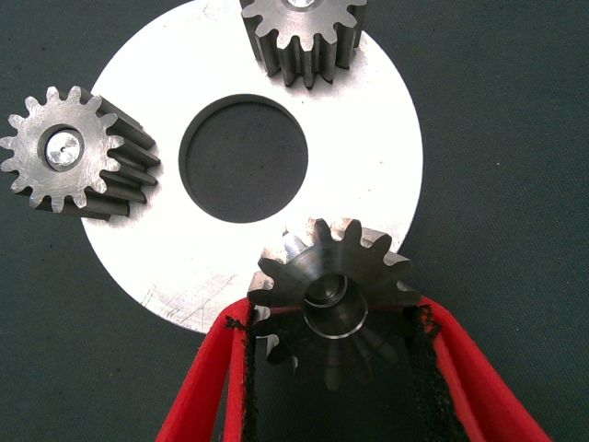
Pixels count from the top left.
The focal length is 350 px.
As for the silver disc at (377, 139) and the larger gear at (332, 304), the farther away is the silver disc.
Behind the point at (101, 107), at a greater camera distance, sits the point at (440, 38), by 3.0 cm.
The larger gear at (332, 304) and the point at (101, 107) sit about 9.9 cm from each other.
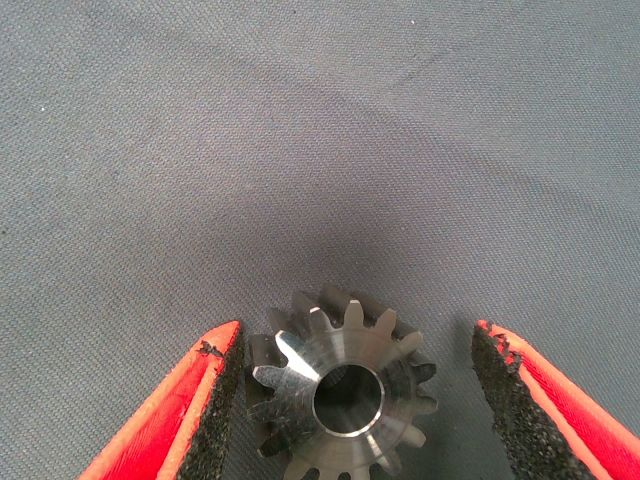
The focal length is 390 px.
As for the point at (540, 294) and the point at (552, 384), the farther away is the point at (540, 294).
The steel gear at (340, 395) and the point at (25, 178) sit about 9.0 cm from each other.
